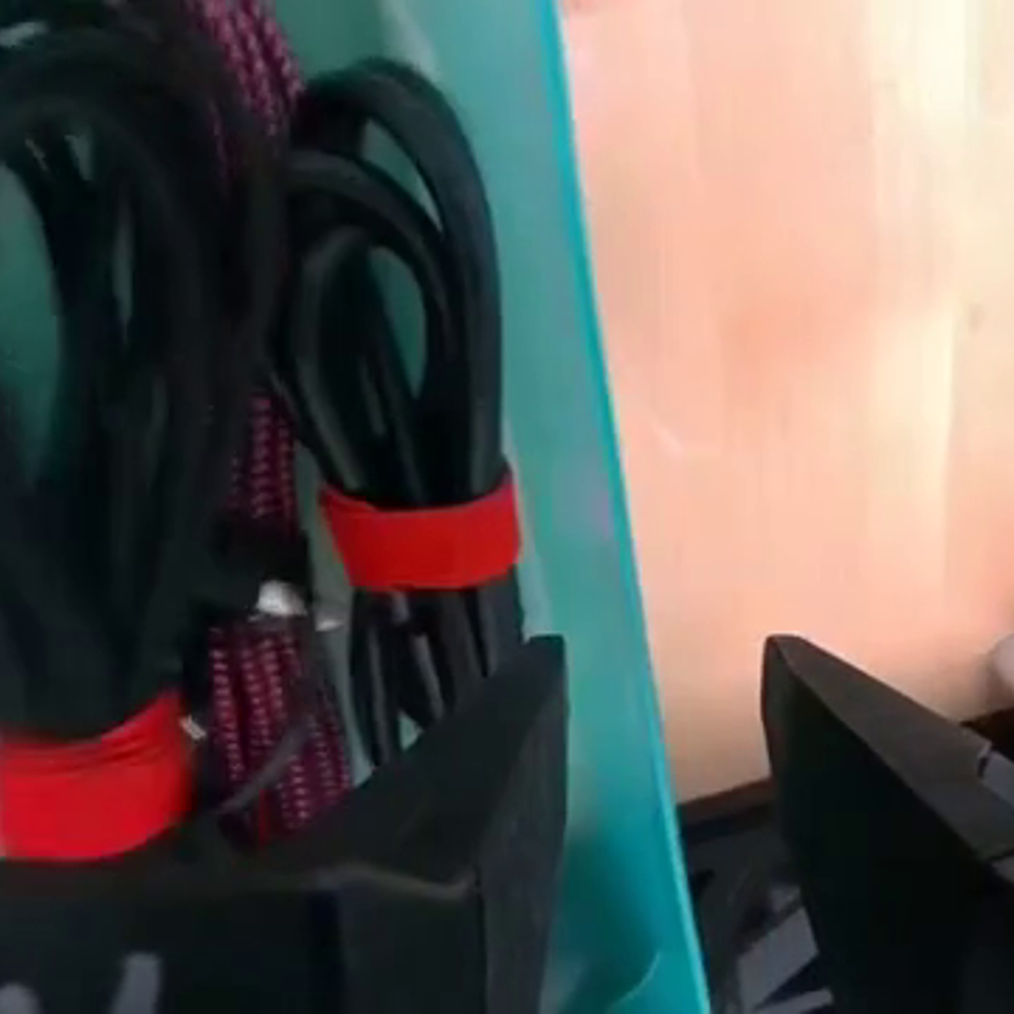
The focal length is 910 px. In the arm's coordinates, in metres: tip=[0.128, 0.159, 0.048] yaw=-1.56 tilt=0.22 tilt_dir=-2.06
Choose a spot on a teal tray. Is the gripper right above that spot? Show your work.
Teal tray: pixel (592, 423)
Where the gripper would land: (594, 484)
Offset right in the image ≈ 0.000 m
Offset up in the image ≈ 0.010 m
Image right, in the arm's axes = (cos(yaw), sin(yaw)) = (cos(-1.56), sin(-1.56)) = (0.011, -1.000)
Image up, in the arm's axes = (-sin(yaw), cos(yaw)) = (1.000, 0.011)
Move = offset right × image right + offset up × image up = 0.000 × (0.011, -1.000) + 0.010 × (1.000, 0.011) = (0.010, 0.000) m
Goal = tip + move = (0.128, 0.159) + (0.010, 0.000) = (0.138, 0.159) m
Distance to move = √(0.010² + 0.000²) = 0.010 m
Lined up (within 0.02 m)? 0.010 < 0.02, so yes
